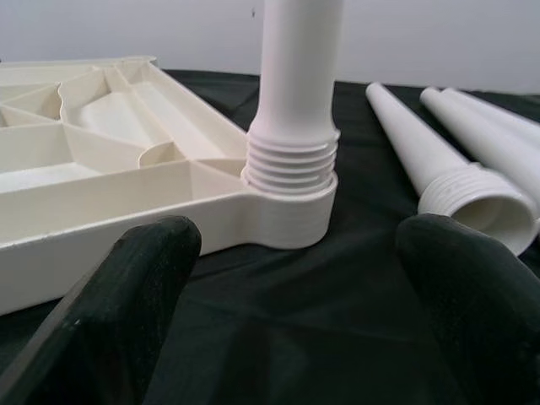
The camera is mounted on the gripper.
Depth-wise, the surface at x=372, y=234 exceeds the surface at x=295, y=361 by 2.9 inches.
The 3D distance between the surface at x=295, y=361 and the surface at x=327, y=141 comes to 3.9 inches.
A straight line from the surface at x=469, y=283 to the surface at x=402, y=130 would be 9.8 inches long.
Between the surface at x=372, y=234 and the surface at x=99, y=154, the distance is 8.0 inches.
Of the surface at x=402, y=130 and the surface at x=327, y=141, the one in front from the camera's view is the surface at x=327, y=141.
In this image, the surface at x=59, y=100 is behind the surface at x=469, y=283 by roughly 11.0 inches.
From the lens, the surface at x=99, y=154 is about 10.0 inches away.
